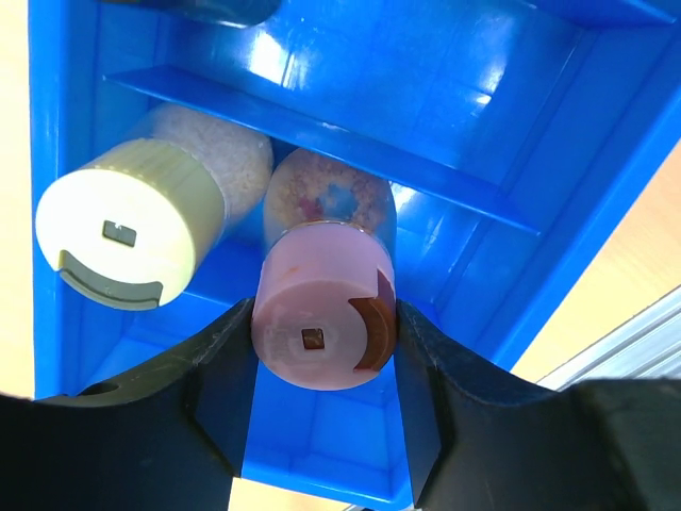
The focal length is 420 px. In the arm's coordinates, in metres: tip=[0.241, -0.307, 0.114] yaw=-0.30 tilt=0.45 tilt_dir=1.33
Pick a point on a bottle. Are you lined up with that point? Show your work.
Bottle: pixel (325, 325)
Going straight down, the gripper lands at: (327, 306)
Error right in the image ≈ 0.001 m
Error up in the image ≈ 0.010 m (measured in the arm's xy plane; from this camera angle, the point appears below the landing spot)
Image right, in the arm's axes = (cos(yaw), sin(yaw)) = (cos(-0.30), sin(-0.30)) = (0.955, -0.296)
Image up, in the arm's axes = (-sin(yaw), cos(yaw)) = (0.296, 0.955)
Move = error right × image right + error up × image up = 0.001 × (0.955, -0.296) + 0.010 × (0.296, 0.955) = (0.004, 0.009) m
New position = tip + move = (0.241, -0.307) + (0.004, 0.009) = (0.245, -0.298) m
Length of the move = √(0.004² + 0.009²) = 0.010 m
Lined up (within 0.02 m)? 0.010 < 0.02, so yes
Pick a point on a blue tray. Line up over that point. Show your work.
Blue tray: pixel (518, 121)
Going straight down, the gripper lands at: (327, 306)
Error right in the image ≈ 0.091 m
Error up in the image ≈ 0.052 m
Image right, in the arm's axes = (cos(yaw), sin(yaw)) = (cos(-0.30), sin(-0.30)) = (0.955, -0.296)
Image up, in the arm's axes = (-sin(yaw), cos(yaw)) = (0.296, 0.955)
Move = error right × image right + error up × image up = 0.091 × (0.955, -0.296) + 0.052 × (0.296, 0.955) = (0.102, 0.023) m
New position = tip + move = (0.241, -0.307) + (0.102, 0.023) = (0.343, -0.284) m
Length of the move = √(0.102² + 0.023²) = 0.105 m
Lined up already (within 0.02 m)? 0.105 ≥ 0.02, so no
